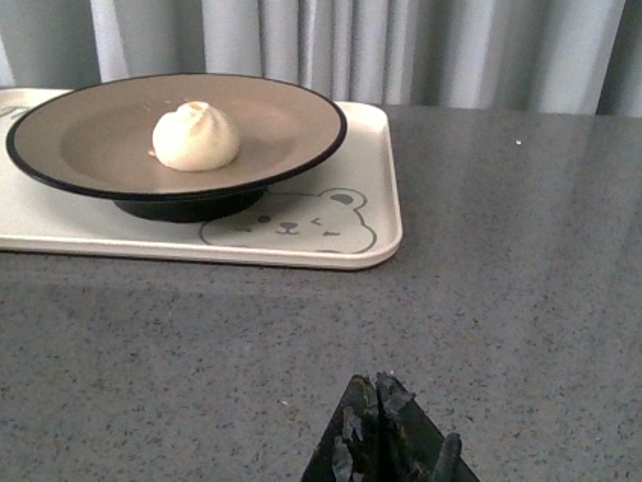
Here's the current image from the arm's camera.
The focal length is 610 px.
Where along the depth axis is the point at 598,32, counting from the camera?

roughly 596 millimeters

How far away does the point at 383,138 sit from the point where this was shot?

roughly 536 millimeters

At what distance from the camera does the point at 383,140 appear?

roughly 533 millimeters

What distance is the point at 94,300 from the camera at?

roughly 330 millimeters

Which of the point at 208,420 and the point at 161,165 is the camera farther from?

the point at 161,165

What's the depth to the point at 408,376?

roughly 286 millimeters

